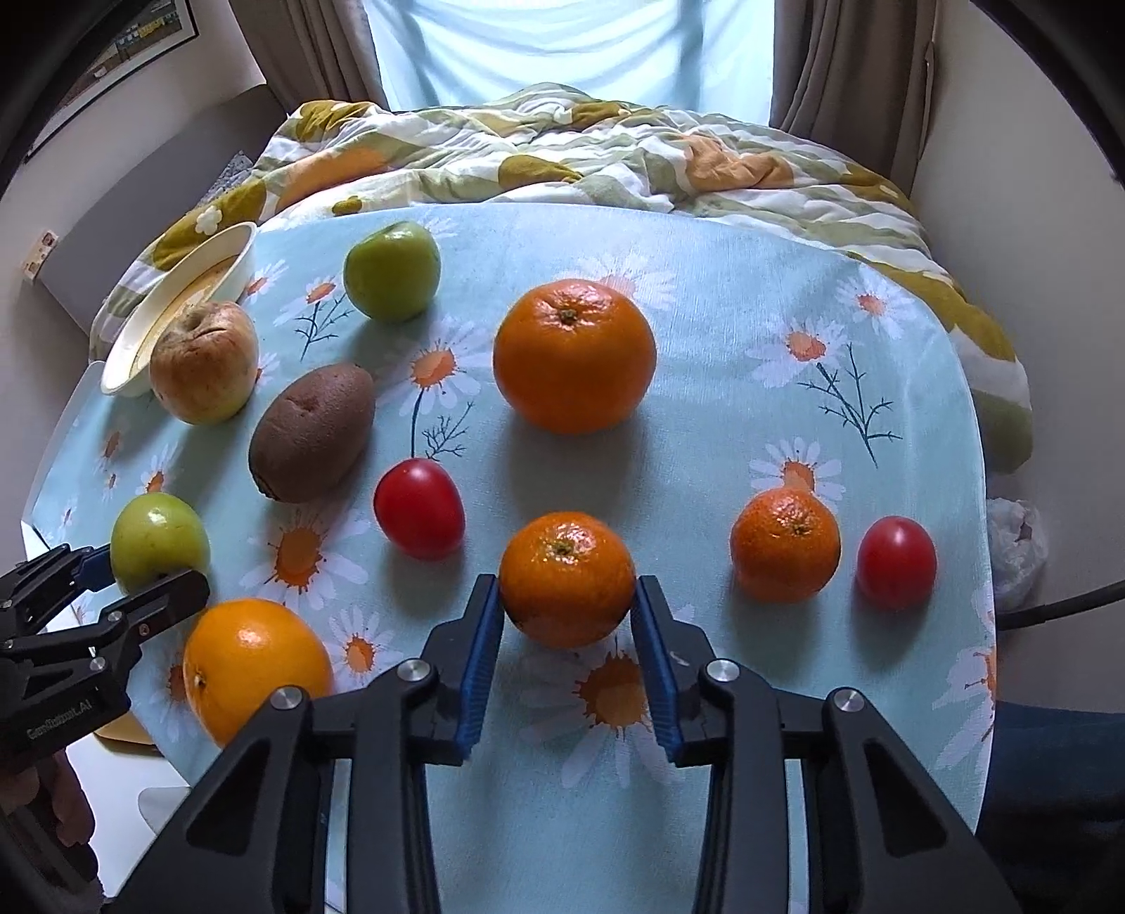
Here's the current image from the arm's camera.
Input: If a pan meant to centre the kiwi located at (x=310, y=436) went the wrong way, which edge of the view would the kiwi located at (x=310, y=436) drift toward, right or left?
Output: Left.
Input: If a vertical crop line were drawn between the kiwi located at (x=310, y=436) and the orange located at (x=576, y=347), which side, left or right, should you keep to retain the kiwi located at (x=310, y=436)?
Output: Left.
